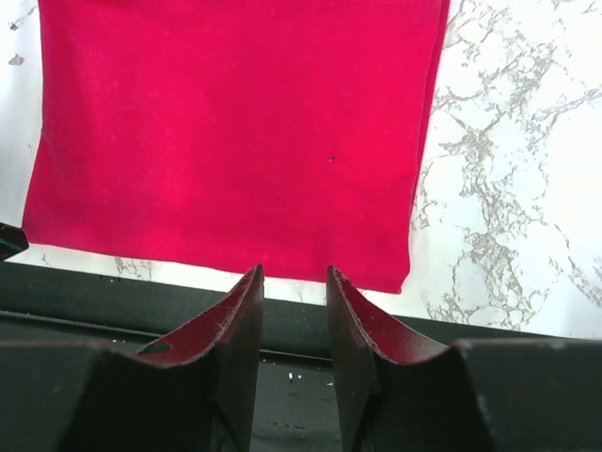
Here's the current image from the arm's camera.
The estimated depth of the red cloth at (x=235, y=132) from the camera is 24 cm.
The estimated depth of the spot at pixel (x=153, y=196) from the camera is 24 cm.
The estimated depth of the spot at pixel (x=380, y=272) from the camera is 23 cm.
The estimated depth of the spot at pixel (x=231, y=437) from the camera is 8 cm.
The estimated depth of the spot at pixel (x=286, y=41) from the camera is 24 cm.
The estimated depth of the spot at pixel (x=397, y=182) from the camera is 23 cm.
